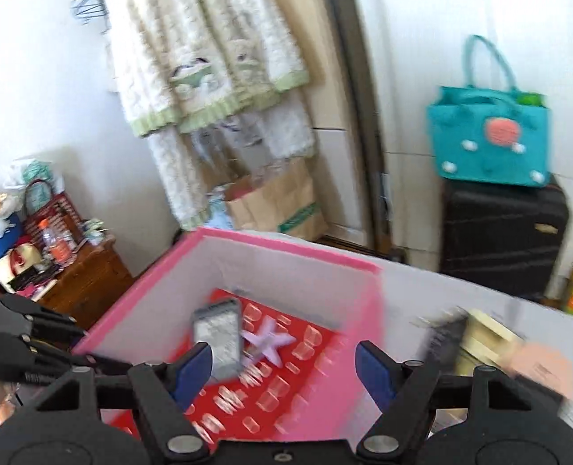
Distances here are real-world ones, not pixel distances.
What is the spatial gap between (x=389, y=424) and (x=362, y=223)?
1.35m

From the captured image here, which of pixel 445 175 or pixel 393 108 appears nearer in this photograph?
pixel 445 175

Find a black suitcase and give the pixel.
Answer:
(503, 241)

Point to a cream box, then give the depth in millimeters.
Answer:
(486, 334), 253 millimeters

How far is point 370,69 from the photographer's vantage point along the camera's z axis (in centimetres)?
88.3

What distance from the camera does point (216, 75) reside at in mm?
842

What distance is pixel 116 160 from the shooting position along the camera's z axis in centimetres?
131.4

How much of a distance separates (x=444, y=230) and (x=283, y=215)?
1.828 feet

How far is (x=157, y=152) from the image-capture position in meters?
0.90

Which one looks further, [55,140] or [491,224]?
[55,140]

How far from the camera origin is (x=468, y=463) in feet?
0.14

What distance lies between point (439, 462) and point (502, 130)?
0.77 meters

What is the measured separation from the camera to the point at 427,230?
1099 mm

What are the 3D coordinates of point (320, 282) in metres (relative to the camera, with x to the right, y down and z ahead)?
(0.030, 0.044, 0.292)

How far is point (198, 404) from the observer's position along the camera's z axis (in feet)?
0.91

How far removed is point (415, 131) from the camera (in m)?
0.92

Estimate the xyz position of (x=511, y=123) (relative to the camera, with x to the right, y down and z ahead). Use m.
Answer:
(0.490, -0.257, 0.578)

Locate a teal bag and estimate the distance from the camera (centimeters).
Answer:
(490, 138), 63.1 centimeters

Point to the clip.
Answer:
(268, 336)

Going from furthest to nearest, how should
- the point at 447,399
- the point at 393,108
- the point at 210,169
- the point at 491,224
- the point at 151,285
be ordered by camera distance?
the point at 210,169 > the point at 393,108 > the point at 491,224 > the point at 151,285 > the point at 447,399

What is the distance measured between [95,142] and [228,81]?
29.10 inches
